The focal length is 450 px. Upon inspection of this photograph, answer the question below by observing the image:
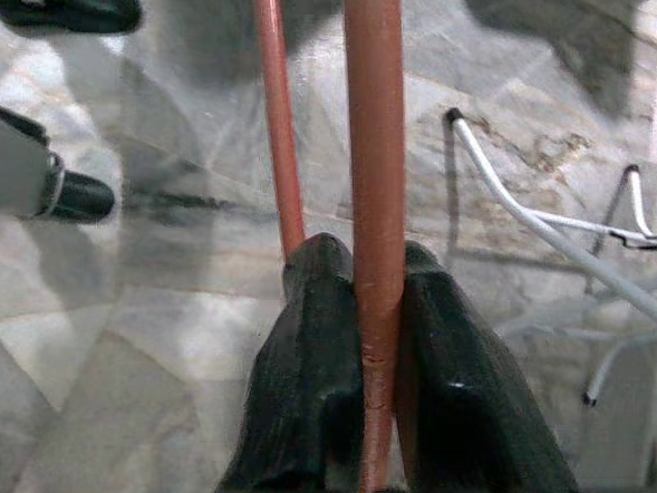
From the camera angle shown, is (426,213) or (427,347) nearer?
(427,347)

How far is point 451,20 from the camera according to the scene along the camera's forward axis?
87.4cm

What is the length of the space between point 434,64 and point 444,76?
0.102 ft

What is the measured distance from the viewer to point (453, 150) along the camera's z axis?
897mm

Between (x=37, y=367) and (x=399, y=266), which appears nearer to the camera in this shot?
(x=399, y=266)

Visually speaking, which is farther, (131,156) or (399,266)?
(131,156)

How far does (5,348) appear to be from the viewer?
657 mm

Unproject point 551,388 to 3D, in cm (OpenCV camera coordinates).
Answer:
(50.4, 32.1, 102.3)

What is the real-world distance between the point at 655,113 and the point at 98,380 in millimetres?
1318

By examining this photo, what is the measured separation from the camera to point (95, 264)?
0.687m

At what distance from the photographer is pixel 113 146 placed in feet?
2.229

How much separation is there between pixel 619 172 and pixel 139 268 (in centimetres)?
106.3

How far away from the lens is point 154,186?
70.5 cm

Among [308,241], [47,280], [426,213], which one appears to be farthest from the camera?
[426,213]

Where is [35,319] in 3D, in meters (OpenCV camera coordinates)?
(-0.429, 0.107, 0.666)

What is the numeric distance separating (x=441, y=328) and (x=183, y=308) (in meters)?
0.727

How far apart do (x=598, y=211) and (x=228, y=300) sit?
86.4 cm

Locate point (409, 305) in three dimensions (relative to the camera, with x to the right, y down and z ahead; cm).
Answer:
(1.3, 0.9, 7.2)

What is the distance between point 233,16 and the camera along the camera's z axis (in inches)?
28.43

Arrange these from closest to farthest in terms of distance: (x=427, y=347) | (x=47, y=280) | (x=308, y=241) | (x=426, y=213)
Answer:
(x=427, y=347) < (x=308, y=241) < (x=47, y=280) < (x=426, y=213)

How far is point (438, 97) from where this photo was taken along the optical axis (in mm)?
877

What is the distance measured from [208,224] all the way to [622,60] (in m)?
1.001

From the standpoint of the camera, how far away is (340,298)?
0.233 feet
